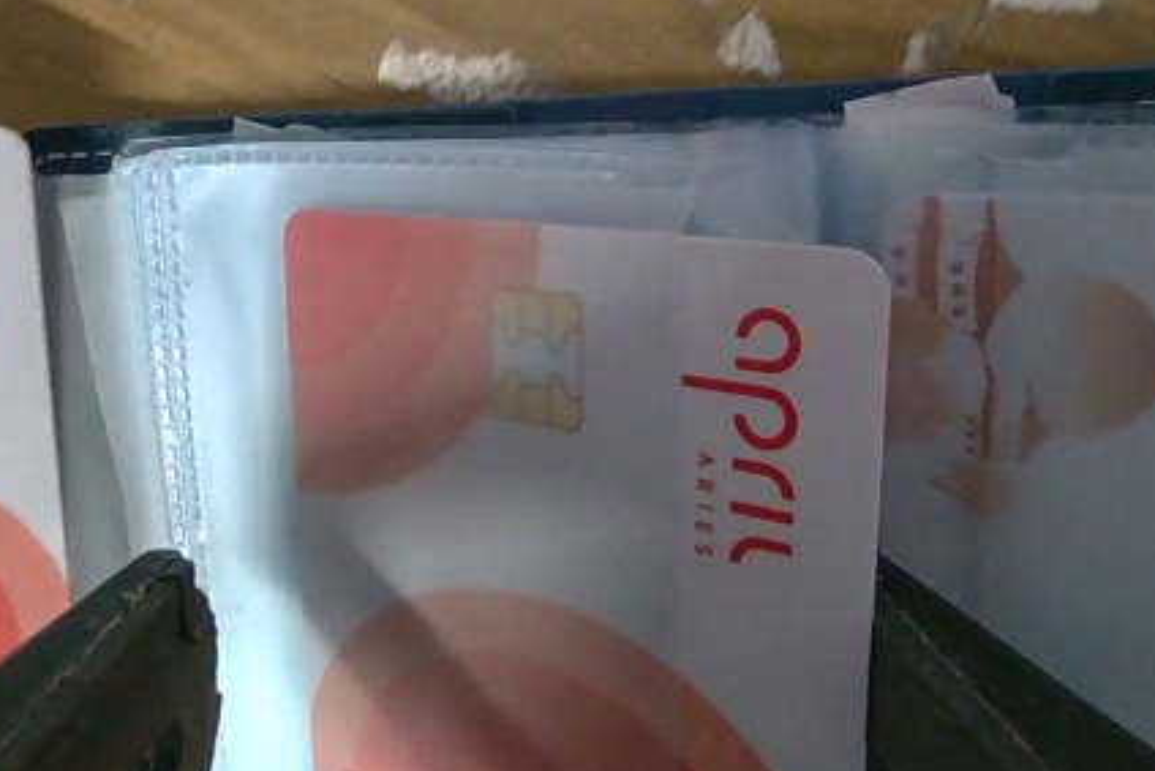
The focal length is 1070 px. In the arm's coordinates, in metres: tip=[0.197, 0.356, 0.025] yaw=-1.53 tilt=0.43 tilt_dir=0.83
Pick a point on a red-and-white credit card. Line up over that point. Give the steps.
Red-and-white credit card: pixel (581, 513)
Where the gripper would land: (508, 610)
Error right in the image ≈ 0.008 m
Error up in the image ≈ 0.012 m
Image right, in the arm's axes = (cos(yaw), sin(yaw)) = (cos(-1.53), sin(-1.53)) = (0.041, -0.999)
Image up, in the arm's axes = (-sin(yaw), cos(yaw)) = (0.999, 0.041)
Move = error right * image right + error up * image up = 0.008 * (0.041, -0.999) + 0.012 * (0.999, 0.041) = (0.012, -0.008) m
Goal = tip + move = (0.197, 0.356) + (0.012, -0.008) = (0.209, 0.348) m
Distance to move = sqrt(0.012^2 + (-0.008)^2) = 0.014 m
Lined up already (within 0.02 m)? 0.014 < 0.02, so yes
